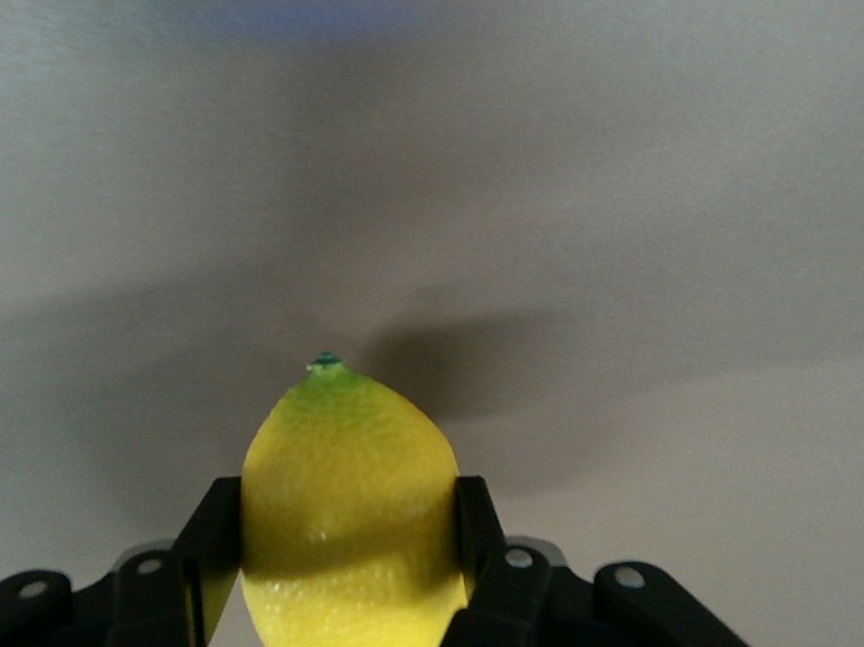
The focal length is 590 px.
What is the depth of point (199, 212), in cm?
16.7
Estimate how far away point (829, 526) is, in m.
0.21
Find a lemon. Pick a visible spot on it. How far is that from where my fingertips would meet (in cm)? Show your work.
Where the fingertips would meet: at (350, 499), depth ≈ 16.4 cm
Lemon: at (349, 471), depth ≈ 13.2 cm
Ahead = object depth − fingertip depth = 13.2 − 16.4 = -3.2 cm
Right of the fingertips ≈ 0.2 cm
Down from the fingertips ≈ -1.8 cm
Distance = √(ahead² + right² + down²) = √((-3.2)² + 0.2² + (-1.8)²) = 3.7 cm
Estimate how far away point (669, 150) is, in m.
0.15
